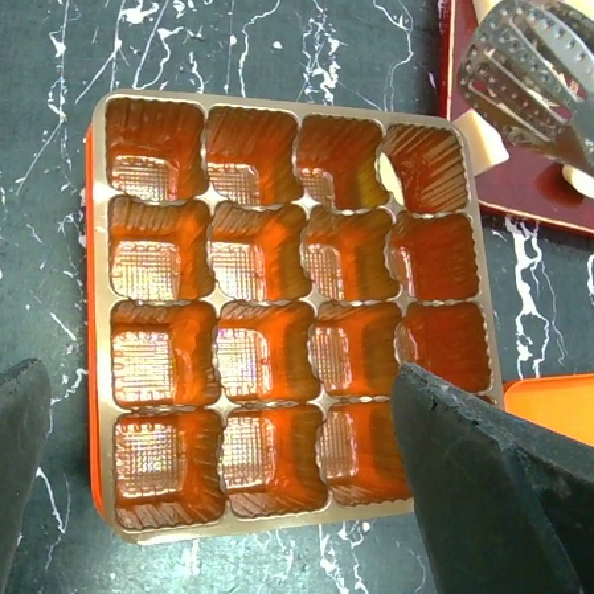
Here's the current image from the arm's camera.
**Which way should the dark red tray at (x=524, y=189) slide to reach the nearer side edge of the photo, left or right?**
right

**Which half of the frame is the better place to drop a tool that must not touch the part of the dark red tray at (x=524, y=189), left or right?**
left

